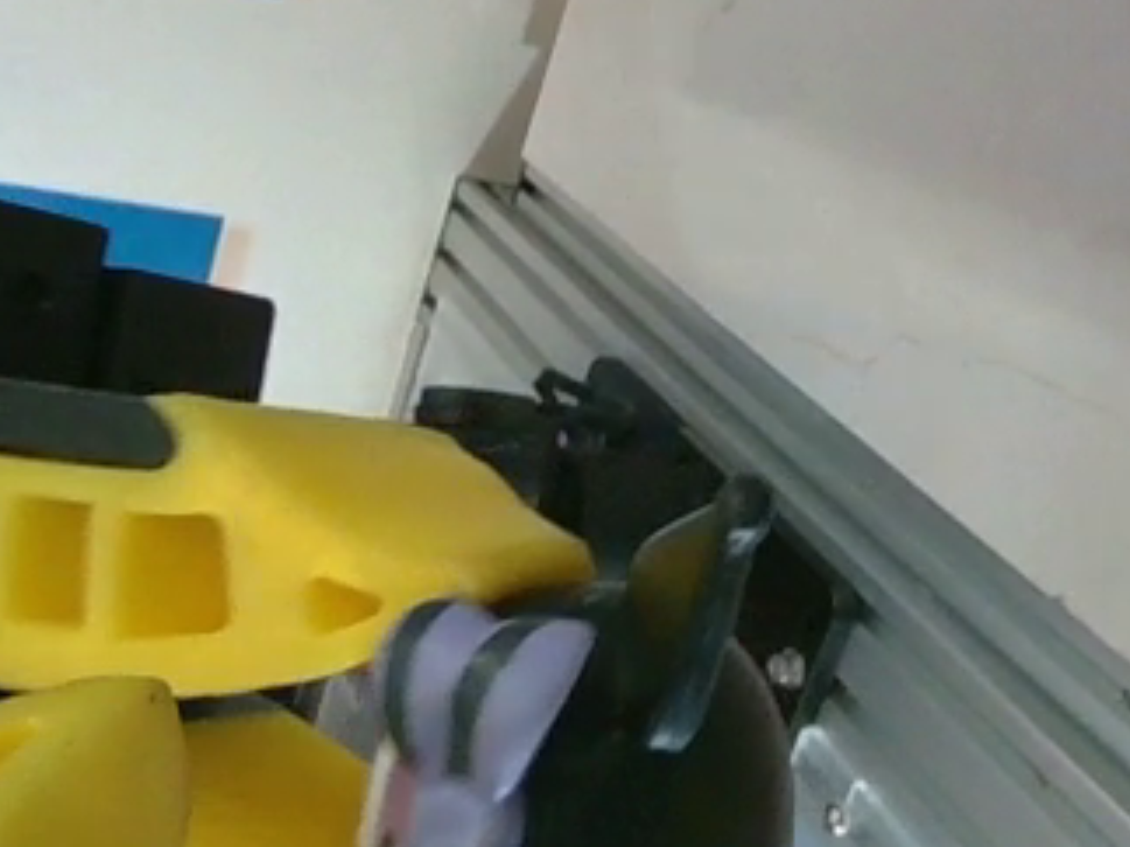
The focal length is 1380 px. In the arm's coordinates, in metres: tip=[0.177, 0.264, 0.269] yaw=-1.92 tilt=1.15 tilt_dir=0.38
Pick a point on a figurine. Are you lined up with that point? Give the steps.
Figurine: at (613, 817)
Where the gripper would land, going straight down: right of the picture
Error right in the picture ≈ -0.012 m
Error up in the picture ≈ -0.006 m
Picture right, in the arm's axes = (cos(yaw), sin(yaw)) = (cos(-1.92), sin(-1.92)) = (-0.342, -0.940)
Picture up, in the arm's axes = (-sin(yaw), cos(yaw)) = (0.940, -0.342)
Move = error right · picture right + error up · picture up = -0.012 · (-0.342, -0.940) + (-0.006) · (0.940, -0.342) = (-0.002, 0.013) m
New position = tip + move = (0.177, 0.264) + (-0.002, 0.013) = (0.175, 0.277) m
Length of the move = √((-0.002)² + 0.013²) = 0.013 m
Lined up (within 0.02 m)? 0.013 < 0.02, so yes
